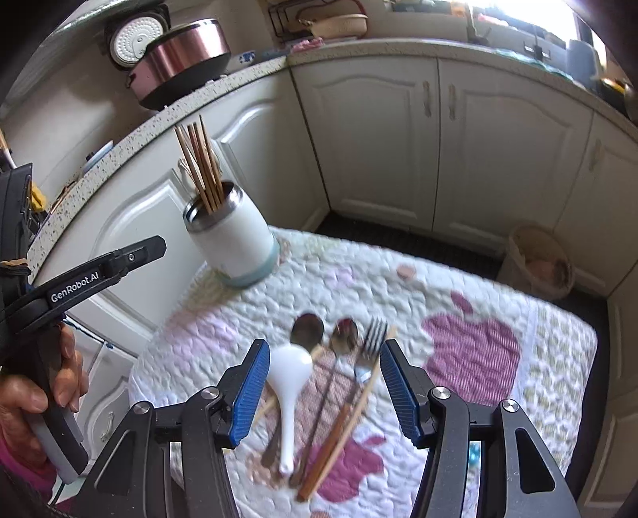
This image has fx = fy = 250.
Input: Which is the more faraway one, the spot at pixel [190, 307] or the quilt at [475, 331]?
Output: the spot at pixel [190, 307]
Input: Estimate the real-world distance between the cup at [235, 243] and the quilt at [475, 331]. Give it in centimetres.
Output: 30.0 centimeters
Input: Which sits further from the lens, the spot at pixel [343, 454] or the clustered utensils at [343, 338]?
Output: the clustered utensils at [343, 338]
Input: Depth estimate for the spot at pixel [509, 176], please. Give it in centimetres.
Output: 52.3 centimeters
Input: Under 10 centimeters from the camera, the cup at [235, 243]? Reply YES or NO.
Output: NO
